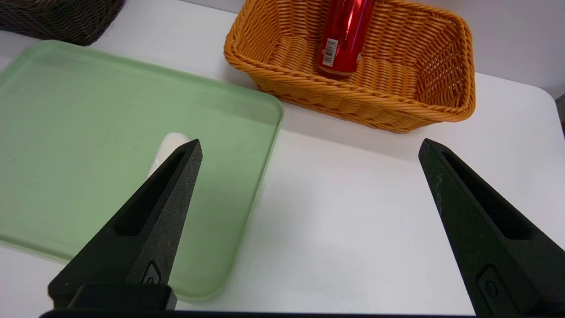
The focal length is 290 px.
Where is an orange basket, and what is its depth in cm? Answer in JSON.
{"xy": [353, 97], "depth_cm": 31.6}
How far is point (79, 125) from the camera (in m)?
0.37
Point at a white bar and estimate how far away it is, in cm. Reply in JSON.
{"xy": [170, 140], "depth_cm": 29.9}
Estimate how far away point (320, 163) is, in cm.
36.8
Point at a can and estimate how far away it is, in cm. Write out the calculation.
Location: (347, 35)
Edge pixels: (324, 29), (364, 40)
Apparent size = √((364 - 324)² + (40 - 29)²) = 41 px
Real size ≈ 5.5 cm
Distance = focal length × real size / apparent size = 290 × 5.5 / 41 = 38.9 cm
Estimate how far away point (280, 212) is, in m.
0.33
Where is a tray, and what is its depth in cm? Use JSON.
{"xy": [88, 132], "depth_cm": 36.1}
